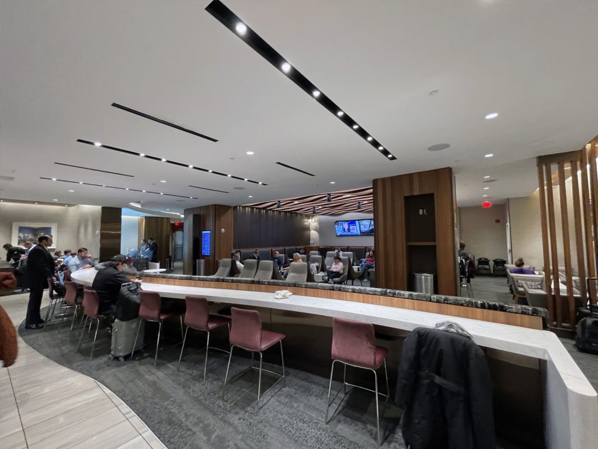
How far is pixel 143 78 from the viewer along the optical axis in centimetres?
213

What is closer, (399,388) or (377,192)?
(399,388)

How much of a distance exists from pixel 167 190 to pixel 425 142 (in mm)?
6589

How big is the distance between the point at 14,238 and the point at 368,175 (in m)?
13.5

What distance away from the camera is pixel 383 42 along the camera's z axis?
5.76 feet

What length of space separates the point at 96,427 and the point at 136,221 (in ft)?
48.9

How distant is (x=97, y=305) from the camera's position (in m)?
3.25

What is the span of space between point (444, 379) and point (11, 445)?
10.5 ft

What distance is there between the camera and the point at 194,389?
99.9 inches

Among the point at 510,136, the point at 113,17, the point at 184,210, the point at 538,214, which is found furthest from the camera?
the point at 184,210

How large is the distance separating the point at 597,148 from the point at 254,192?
7197 mm

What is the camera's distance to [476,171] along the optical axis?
538 cm

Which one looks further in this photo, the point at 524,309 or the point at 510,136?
the point at 510,136

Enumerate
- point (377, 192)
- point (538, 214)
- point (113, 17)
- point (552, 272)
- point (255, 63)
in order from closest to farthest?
point (113, 17) → point (255, 63) → point (552, 272) → point (377, 192) → point (538, 214)

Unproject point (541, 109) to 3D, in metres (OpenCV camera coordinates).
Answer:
(2.67, -1.27, 2.69)

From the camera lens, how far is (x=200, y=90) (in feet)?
7.64

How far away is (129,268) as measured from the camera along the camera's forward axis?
5.76 meters

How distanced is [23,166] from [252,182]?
13.7ft

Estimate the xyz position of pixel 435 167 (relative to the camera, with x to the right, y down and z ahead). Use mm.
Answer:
(2772, -1152, 4934)

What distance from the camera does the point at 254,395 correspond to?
7.97ft

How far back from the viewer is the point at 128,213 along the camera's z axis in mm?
13594

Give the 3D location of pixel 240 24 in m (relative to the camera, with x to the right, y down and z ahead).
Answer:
(-0.38, -1.32, 1.61)

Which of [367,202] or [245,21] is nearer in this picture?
[245,21]
